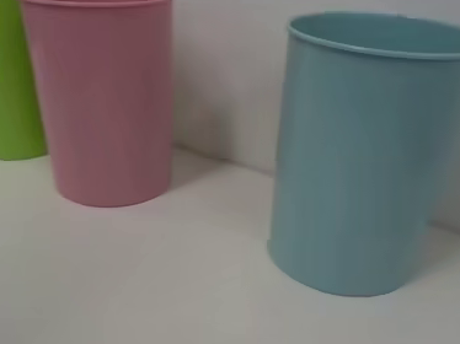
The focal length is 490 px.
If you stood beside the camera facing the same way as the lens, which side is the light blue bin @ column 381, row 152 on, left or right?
right
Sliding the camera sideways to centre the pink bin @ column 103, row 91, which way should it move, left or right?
left
